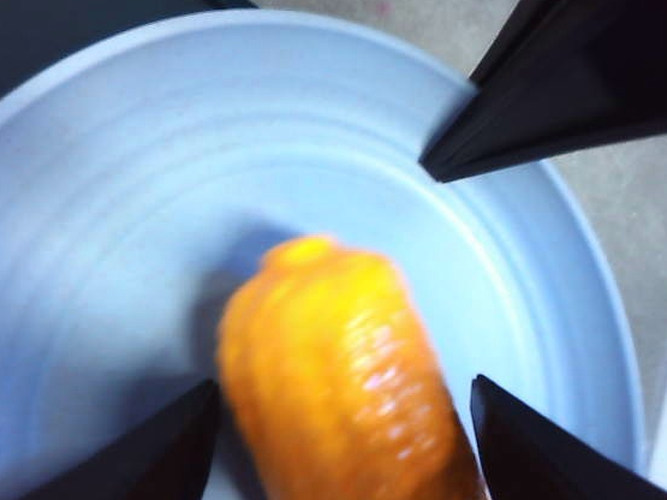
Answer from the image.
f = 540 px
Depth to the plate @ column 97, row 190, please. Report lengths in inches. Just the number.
5.0
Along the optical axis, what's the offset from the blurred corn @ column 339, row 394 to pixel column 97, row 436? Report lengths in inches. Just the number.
1.1
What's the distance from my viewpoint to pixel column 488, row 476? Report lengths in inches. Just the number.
4.3
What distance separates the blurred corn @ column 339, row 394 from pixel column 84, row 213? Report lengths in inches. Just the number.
2.9
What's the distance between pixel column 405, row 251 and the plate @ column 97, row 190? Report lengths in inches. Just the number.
3.5
